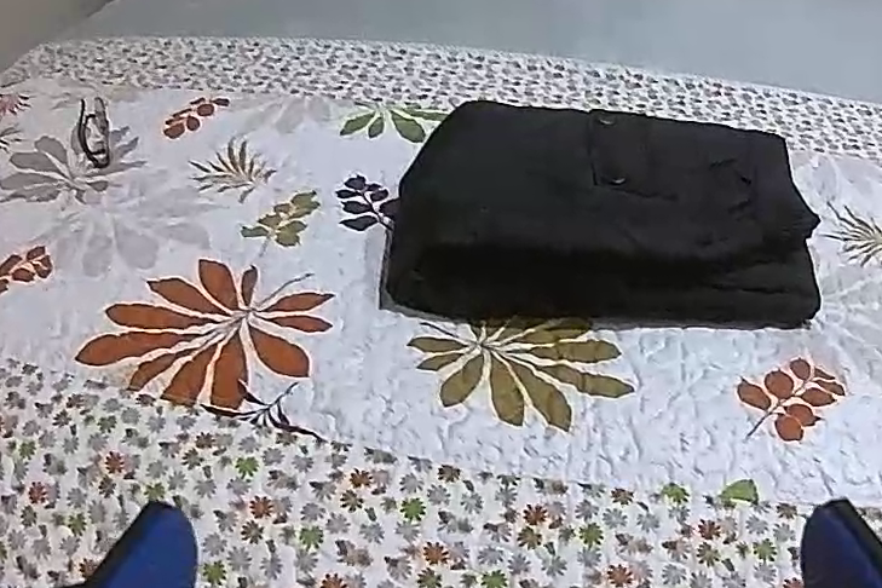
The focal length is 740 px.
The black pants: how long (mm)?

336mm

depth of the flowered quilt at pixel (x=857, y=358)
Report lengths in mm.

502mm

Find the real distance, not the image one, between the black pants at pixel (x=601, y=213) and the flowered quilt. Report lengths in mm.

219mm

